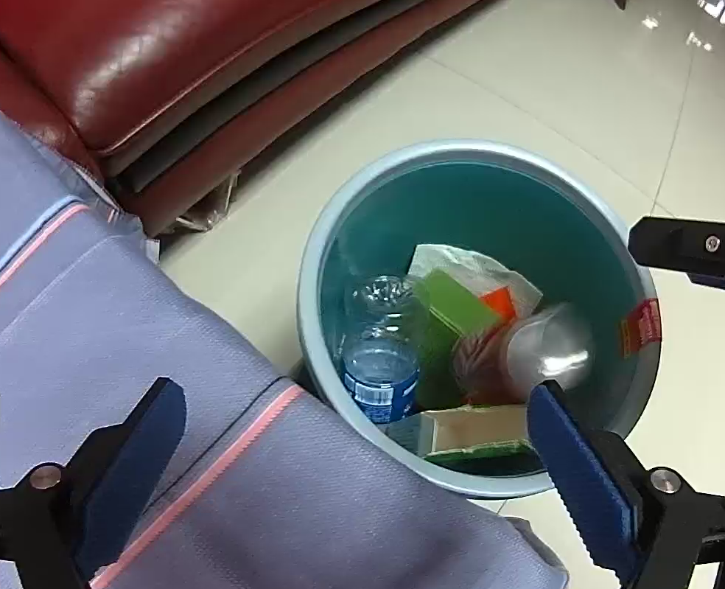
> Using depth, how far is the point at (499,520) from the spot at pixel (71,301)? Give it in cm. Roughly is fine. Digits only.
21
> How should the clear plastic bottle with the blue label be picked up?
Grip it gently around the sides so the thin plastic doesn't get crushed.
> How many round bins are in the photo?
There is one round bin.
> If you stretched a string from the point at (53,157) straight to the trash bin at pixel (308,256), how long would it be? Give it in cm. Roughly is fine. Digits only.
29
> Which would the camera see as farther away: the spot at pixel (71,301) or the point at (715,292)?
point at (715,292)
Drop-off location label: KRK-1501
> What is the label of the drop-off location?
KRK-1501
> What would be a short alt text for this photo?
Round bin holding rubbish beside a striped cloth
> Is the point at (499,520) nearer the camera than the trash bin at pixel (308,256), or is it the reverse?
point at (499,520)
